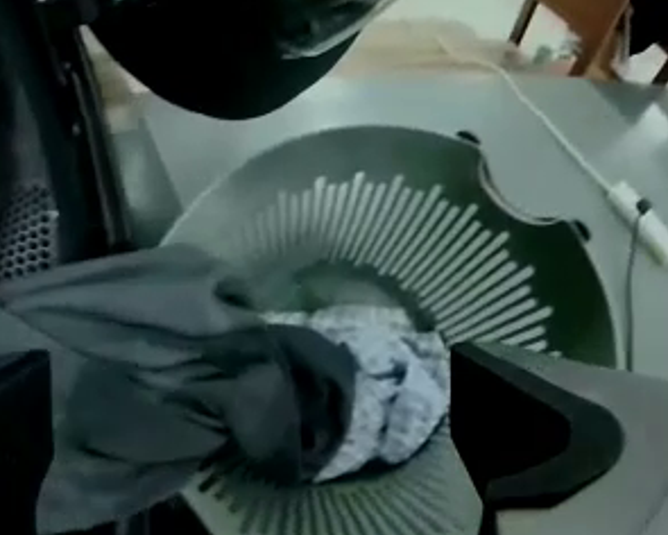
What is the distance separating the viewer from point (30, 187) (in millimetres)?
155

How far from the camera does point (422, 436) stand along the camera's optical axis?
416mm

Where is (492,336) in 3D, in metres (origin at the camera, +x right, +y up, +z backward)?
(0.171, -0.077, -0.377)

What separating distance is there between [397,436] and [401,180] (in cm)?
29.6

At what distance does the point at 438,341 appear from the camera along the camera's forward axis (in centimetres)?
47.0

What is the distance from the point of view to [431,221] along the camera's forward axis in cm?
37.6

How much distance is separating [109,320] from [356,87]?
0.738 metres

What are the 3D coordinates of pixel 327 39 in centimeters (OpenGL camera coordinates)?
(0.1, 17.6, -23.3)

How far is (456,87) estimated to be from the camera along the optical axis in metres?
0.768

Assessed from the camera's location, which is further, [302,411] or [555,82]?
[555,82]

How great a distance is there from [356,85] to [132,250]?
677 millimetres

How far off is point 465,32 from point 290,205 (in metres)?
1.335

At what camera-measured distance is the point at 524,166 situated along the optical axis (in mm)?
668

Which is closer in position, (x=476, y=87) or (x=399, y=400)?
(x=399, y=400)

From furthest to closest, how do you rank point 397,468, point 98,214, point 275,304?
point 275,304, point 397,468, point 98,214

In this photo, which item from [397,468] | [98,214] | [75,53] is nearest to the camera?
[75,53]

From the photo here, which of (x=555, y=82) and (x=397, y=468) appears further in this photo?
(x=555, y=82)

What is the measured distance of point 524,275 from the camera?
1.063ft

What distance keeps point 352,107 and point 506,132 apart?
0.349 metres

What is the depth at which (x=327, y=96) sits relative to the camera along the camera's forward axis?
0.694 meters

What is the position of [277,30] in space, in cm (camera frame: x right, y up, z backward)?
(-3.3, 16.0, -19.6)

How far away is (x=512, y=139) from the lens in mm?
702

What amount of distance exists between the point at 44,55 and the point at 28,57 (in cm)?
1.1
